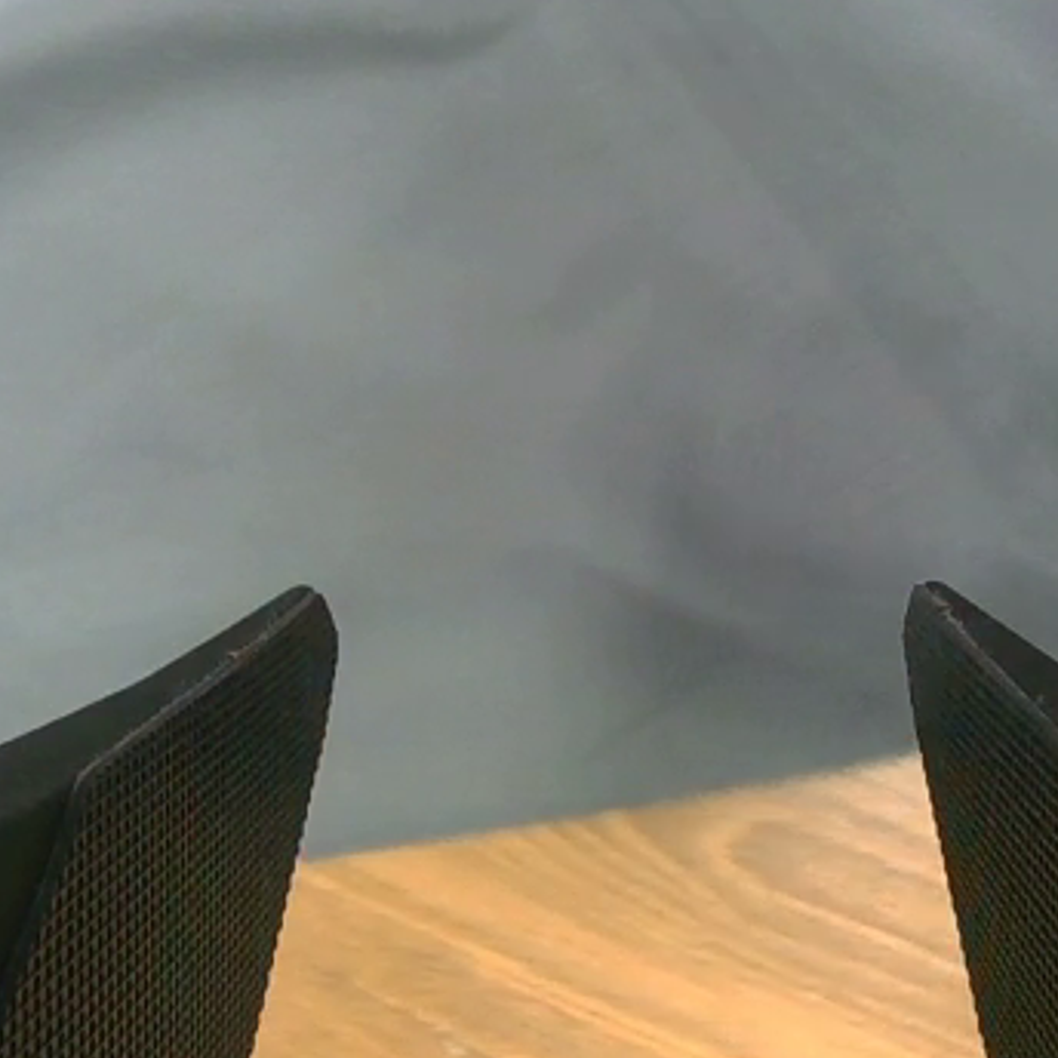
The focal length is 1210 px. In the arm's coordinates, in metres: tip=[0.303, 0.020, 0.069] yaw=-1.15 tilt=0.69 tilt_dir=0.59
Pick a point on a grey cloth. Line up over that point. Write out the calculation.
Grey cloth: at (607, 192)
Where the gripper would land: (669, 503)
Error right in the image ~ -0.008 m
Error up in the image ~ 0.052 m
Image right, in the arm's axes = (cos(yaw), sin(yaw)) = (cos(-1.15), sin(-1.15)) = (0.408, -0.913)
Image up, in the arm's axes = (-sin(yaw), cos(yaw)) = (0.913, 0.408)
Move = error right * image right + error up * image up = -0.008 * (0.408, -0.913) + 0.052 * (0.913, 0.408) = (0.044, 0.029) m
New position = tip + move = (0.303, 0.020) + (0.044, 0.029) = (0.347, 0.049) m
Length of the move = sqrt(0.044**2 + 0.029**2) = 0.053 m
Lined up to begin with (within 0.02 m)? 0.053 >= 0.02, so no
